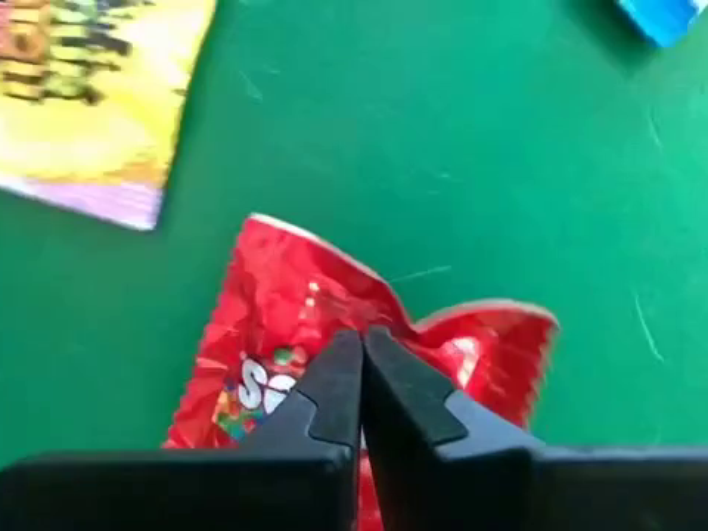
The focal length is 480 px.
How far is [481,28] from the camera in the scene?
12.2 centimetres

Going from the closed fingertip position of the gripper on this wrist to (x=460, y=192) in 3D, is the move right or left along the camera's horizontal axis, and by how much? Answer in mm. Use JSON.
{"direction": "right", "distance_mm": 25}

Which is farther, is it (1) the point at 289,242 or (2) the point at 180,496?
(1) the point at 289,242

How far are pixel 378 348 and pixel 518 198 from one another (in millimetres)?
59

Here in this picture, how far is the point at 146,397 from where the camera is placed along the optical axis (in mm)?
116

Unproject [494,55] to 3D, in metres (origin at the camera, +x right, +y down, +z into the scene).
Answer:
(0.035, -0.053, 0.122)

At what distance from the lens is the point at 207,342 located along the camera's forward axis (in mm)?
115

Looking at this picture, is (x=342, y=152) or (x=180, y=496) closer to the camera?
(x=180, y=496)

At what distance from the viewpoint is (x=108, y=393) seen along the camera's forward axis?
115mm

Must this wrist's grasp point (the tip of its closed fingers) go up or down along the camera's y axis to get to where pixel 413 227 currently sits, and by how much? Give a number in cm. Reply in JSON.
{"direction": "up", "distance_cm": 2.8}

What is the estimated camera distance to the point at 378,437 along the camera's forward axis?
0.272ft

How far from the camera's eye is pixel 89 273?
0.378ft

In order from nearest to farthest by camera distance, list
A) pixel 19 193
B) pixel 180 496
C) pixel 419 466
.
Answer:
pixel 180 496, pixel 419 466, pixel 19 193

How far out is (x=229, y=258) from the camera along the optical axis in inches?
4.62

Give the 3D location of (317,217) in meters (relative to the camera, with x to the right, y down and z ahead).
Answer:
(-0.009, -0.012, 0.119)

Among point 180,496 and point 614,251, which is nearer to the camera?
point 180,496

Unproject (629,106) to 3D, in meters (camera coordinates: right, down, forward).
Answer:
(0.069, -0.040, 0.124)

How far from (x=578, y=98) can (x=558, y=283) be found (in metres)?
0.047

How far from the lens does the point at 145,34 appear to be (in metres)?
0.109

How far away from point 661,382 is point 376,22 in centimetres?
11.5

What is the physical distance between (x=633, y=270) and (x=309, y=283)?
0.081m

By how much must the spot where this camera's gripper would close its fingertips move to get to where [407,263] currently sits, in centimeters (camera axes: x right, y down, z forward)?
(1.1, -1.9, 1.1)

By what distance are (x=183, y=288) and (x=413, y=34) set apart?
8.7 cm

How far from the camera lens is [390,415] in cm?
7.5

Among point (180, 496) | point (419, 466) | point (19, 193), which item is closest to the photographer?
point (180, 496)

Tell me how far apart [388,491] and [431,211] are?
68mm

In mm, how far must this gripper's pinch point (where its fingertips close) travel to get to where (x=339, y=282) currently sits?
17
